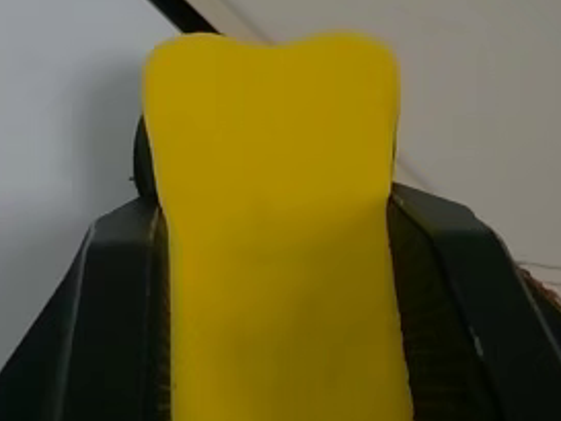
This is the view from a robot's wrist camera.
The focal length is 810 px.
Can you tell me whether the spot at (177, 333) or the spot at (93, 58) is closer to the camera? The spot at (177, 333).
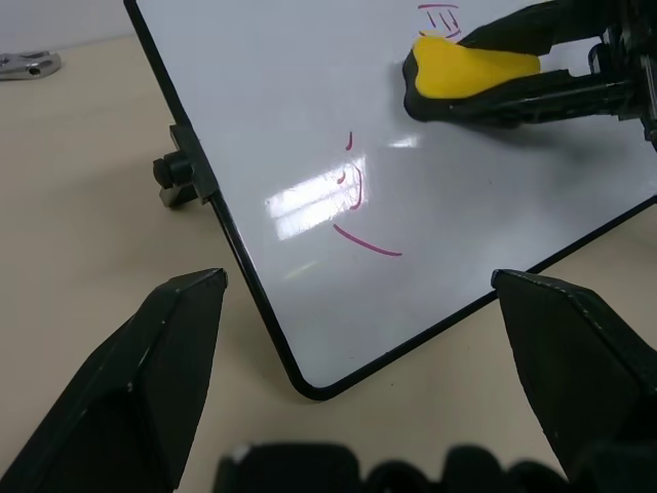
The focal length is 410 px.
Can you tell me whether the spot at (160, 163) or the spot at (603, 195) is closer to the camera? The spot at (160, 163).
